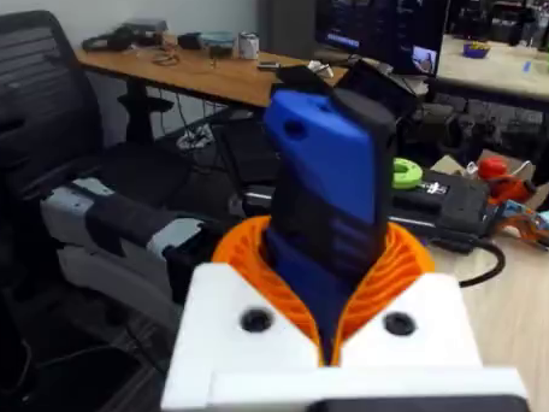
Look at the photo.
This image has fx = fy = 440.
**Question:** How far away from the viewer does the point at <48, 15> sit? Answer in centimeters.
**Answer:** Close to 154.7 centimeters.

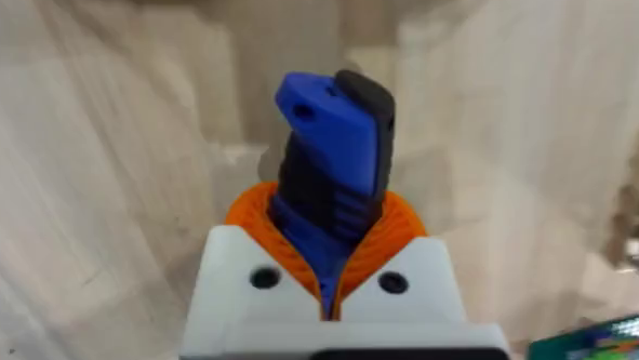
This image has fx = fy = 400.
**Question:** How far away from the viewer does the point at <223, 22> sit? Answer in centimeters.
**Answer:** Close to 19.6 centimeters.

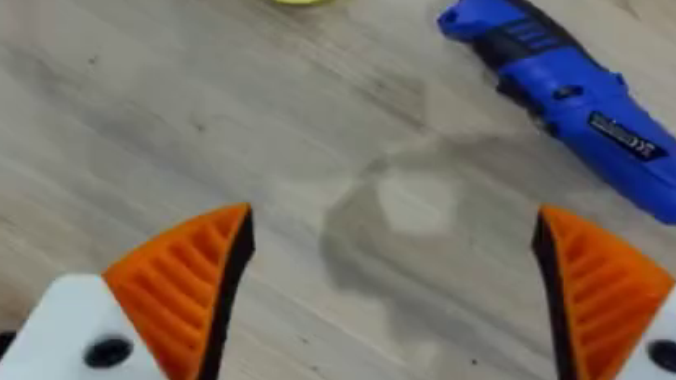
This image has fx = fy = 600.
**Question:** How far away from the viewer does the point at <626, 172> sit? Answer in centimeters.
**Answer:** Close to 35.0 centimeters.

